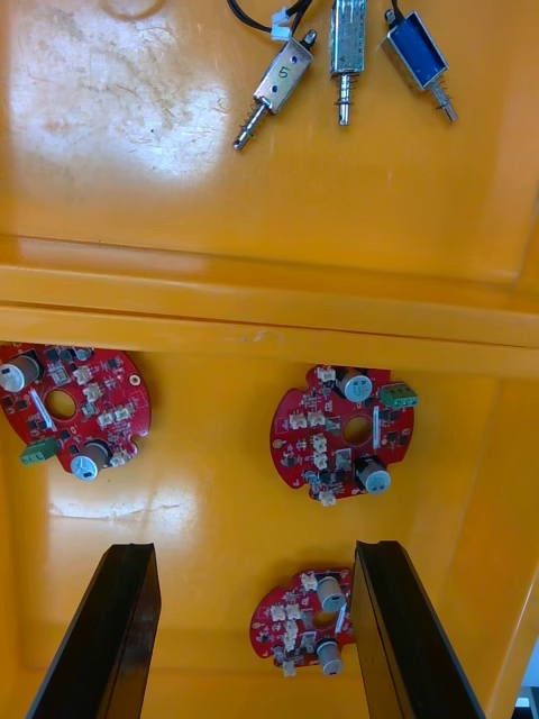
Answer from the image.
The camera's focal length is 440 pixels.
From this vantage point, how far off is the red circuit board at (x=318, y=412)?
25.2 centimetres.
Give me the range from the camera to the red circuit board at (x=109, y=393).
24.5 centimetres.
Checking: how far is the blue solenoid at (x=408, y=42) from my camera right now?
20.1 centimetres.
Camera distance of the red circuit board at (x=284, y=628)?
30.0 centimetres.
